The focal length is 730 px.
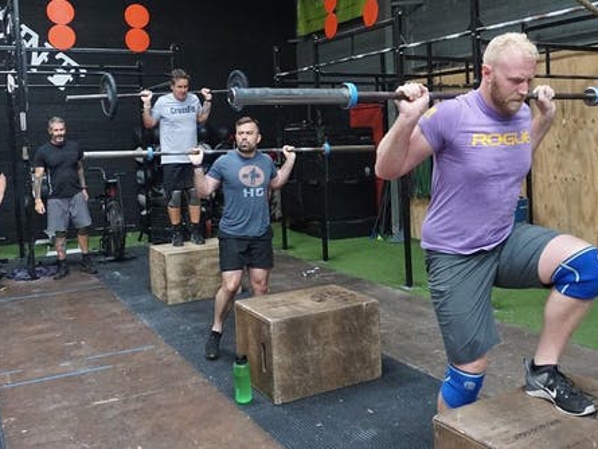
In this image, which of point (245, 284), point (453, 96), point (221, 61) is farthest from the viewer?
point (221, 61)

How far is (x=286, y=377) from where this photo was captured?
3.20m

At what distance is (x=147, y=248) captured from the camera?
816cm

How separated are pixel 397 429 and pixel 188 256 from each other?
114 inches

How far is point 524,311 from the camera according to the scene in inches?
181

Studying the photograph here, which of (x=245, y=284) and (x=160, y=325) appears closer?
(x=160, y=325)

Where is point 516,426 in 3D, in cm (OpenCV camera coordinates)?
(55, 51, 181)

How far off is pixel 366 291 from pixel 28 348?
7.77ft

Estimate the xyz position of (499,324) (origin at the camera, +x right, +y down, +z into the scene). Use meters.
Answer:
(1.22, 0.61, 4.35)

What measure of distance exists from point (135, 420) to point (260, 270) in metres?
1.10

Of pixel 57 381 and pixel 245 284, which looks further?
pixel 245 284

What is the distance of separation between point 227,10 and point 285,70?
46.6 inches

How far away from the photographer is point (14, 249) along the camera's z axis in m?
8.73

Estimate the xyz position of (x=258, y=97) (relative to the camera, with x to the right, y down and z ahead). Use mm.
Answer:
(-103, -330, 1908)

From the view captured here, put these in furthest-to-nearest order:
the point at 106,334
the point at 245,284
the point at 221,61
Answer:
the point at 221,61 → the point at 245,284 → the point at 106,334

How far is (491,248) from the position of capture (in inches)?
81.7

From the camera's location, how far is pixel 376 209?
8455 mm

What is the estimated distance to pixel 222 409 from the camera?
3.20 meters

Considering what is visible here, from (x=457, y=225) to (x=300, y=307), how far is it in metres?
1.39

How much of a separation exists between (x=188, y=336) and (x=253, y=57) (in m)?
6.45

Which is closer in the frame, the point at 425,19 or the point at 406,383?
the point at 406,383

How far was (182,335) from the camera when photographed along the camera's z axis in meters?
4.51

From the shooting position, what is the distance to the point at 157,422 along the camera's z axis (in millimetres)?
3105
